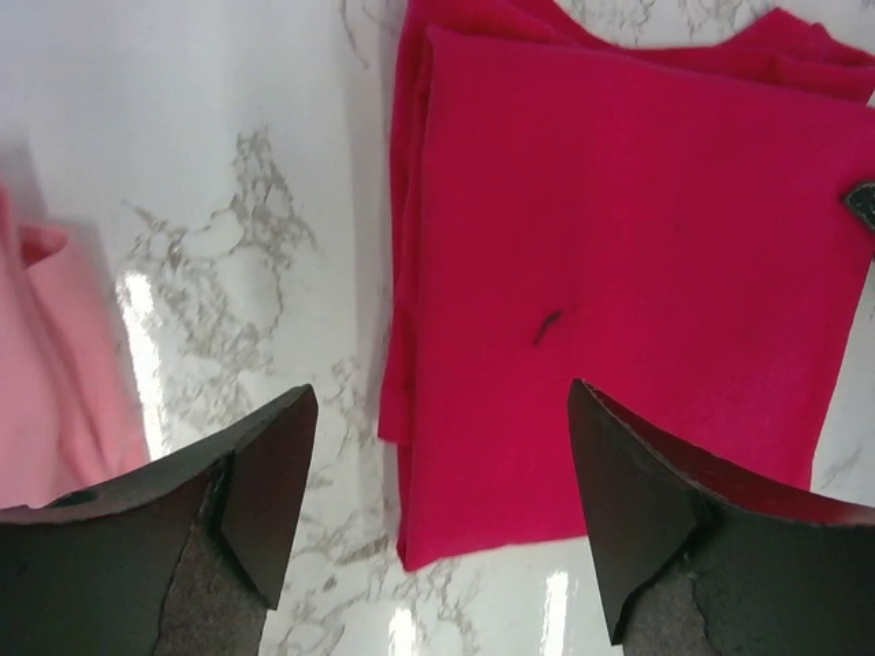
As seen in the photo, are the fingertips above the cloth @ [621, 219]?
no
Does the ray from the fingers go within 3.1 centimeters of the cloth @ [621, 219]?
no
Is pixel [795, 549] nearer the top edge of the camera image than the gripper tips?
no
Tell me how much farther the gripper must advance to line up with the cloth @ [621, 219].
9.6 centimeters
